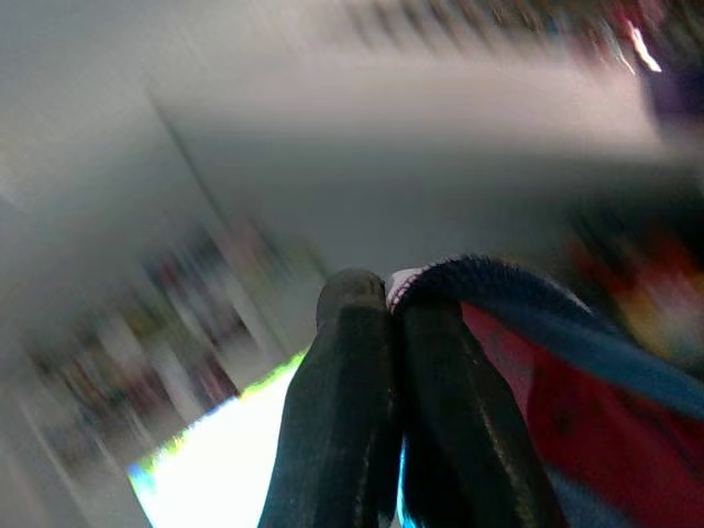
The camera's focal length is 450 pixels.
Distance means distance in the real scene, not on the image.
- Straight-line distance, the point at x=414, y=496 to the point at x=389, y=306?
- Approximately 2.9 centimetres.
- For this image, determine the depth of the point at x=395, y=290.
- Somewhere near 7.9 centimetres.
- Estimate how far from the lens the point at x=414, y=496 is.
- Depth: 6.2 centimetres.
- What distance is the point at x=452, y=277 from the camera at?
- Estimated at 8.0 centimetres.
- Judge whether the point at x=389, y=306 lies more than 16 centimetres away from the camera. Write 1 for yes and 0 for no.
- 0
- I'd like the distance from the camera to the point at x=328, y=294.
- Looks like 8.1 centimetres.
